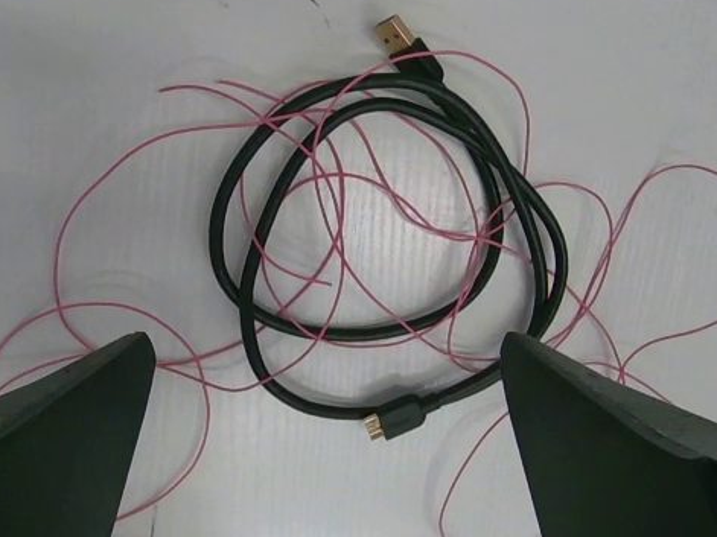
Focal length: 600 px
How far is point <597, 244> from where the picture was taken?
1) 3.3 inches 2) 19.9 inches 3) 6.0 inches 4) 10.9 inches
4) 10.9 inches
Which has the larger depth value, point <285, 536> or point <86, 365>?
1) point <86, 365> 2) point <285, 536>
2) point <285, 536>
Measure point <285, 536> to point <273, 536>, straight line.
0.2 inches
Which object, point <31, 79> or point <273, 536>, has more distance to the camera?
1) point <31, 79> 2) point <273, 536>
2) point <273, 536>
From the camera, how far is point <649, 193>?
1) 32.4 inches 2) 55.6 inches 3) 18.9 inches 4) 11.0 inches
4) 11.0 inches
